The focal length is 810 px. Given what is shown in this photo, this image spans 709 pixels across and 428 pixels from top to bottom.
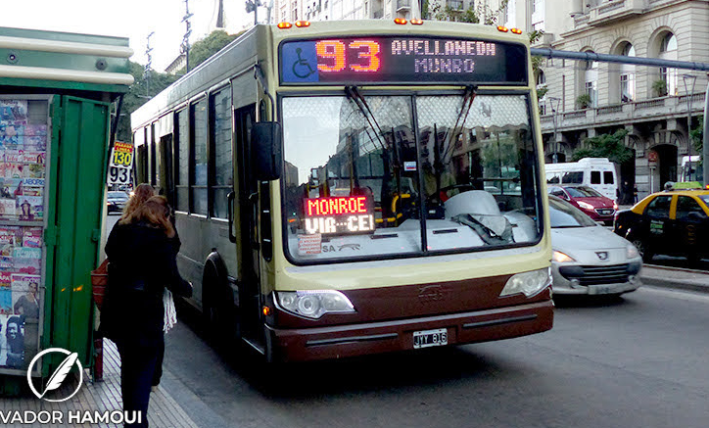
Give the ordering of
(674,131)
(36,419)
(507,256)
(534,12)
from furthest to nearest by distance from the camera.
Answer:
(534,12) → (674,131) → (507,256) → (36,419)

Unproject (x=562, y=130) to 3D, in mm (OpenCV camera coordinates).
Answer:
(13441, -5377, 52649)

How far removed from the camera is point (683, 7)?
145 ft

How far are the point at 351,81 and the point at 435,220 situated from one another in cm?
125

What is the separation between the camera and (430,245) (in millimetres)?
6244

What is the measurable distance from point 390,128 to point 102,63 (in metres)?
2.15

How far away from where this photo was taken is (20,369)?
578 centimetres

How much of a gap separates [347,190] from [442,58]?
1344mm

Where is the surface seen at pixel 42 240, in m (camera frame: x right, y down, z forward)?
(-2.22, 0.19, 5.78)

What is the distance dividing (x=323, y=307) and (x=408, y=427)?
105cm

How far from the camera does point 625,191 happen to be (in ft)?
164

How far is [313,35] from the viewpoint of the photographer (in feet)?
20.2

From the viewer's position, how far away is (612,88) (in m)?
49.8

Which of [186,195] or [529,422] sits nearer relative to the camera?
[529,422]

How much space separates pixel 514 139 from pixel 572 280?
4168 mm

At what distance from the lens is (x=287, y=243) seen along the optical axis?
19.6ft

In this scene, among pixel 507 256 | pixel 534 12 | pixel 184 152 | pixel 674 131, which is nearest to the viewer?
pixel 507 256

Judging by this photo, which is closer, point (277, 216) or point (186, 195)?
point (277, 216)

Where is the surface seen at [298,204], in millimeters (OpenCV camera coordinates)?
(-418, -73, 6042)

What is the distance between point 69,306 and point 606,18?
156 ft

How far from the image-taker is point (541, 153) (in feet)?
22.0

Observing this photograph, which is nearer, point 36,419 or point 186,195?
point 36,419

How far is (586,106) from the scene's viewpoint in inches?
2030
